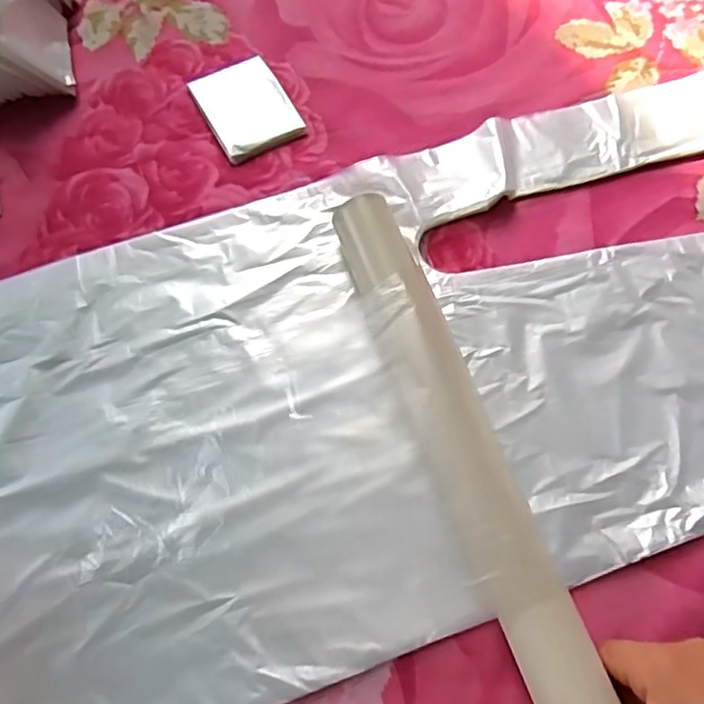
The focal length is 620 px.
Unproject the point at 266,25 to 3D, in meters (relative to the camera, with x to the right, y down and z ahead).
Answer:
(-0.071, -0.268, 0.512)

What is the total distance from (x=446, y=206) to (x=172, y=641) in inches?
12.60

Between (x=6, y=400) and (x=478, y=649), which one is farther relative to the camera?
(x=6, y=400)

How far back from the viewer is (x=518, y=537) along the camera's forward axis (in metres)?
0.332

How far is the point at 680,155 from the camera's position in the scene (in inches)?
17.75

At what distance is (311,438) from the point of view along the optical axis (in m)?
0.372

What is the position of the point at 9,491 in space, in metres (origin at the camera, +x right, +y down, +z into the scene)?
(-0.207, 0.085, 0.377)

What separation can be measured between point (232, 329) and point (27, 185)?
0.198 m

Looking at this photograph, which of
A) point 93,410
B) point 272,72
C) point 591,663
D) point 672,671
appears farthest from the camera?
point 272,72

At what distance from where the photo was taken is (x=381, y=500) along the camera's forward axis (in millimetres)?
364

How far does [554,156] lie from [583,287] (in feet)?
0.345

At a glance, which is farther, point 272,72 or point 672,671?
point 272,72

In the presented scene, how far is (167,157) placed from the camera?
1.523 feet

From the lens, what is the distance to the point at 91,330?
1.345 ft

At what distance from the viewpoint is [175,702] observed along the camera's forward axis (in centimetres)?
33.7

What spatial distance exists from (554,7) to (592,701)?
49.6cm

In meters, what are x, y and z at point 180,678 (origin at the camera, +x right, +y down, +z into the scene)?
(-0.094, 0.179, 0.342)

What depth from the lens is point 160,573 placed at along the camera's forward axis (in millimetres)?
355

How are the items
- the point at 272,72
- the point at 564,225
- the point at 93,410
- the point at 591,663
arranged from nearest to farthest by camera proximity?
1. the point at 591,663
2. the point at 93,410
3. the point at 564,225
4. the point at 272,72

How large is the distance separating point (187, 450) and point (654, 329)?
306 millimetres

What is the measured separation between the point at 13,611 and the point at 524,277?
1.213ft

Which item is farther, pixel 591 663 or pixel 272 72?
pixel 272 72

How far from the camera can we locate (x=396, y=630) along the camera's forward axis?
0.343 meters
